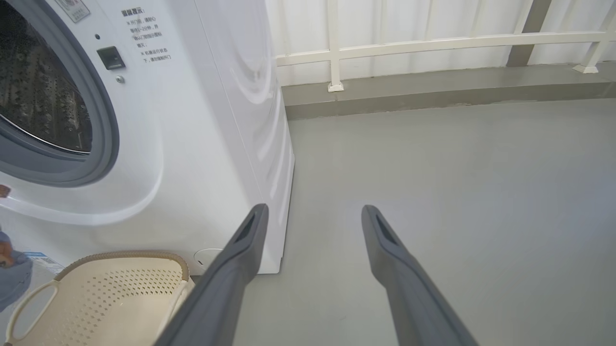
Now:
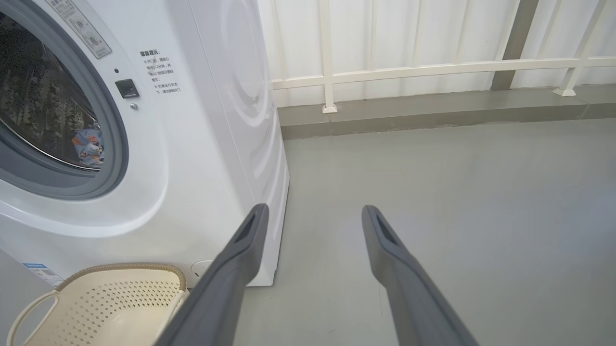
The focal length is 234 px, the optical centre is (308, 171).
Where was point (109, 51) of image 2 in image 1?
[88, 12]
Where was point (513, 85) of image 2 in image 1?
[530, 61]
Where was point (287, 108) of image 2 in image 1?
[291, 86]
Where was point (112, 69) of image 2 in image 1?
[92, 35]
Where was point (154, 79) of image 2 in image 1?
[140, 44]
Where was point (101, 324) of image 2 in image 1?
[104, 312]
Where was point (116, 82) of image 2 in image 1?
[98, 51]
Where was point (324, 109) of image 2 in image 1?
[330, 87]
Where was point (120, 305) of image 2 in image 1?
[123, 293]
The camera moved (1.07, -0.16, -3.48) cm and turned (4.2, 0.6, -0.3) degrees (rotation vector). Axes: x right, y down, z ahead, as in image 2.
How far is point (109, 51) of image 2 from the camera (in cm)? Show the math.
In image 1: (88, 12)
Lens distortion: too large to triangulate
Estimated depth ≈ 25.4 cm
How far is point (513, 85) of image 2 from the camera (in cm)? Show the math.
In image 1: (530, 61)
Lens distortion: too large to triangulate
Estimated depth ≈ 107.3 cm
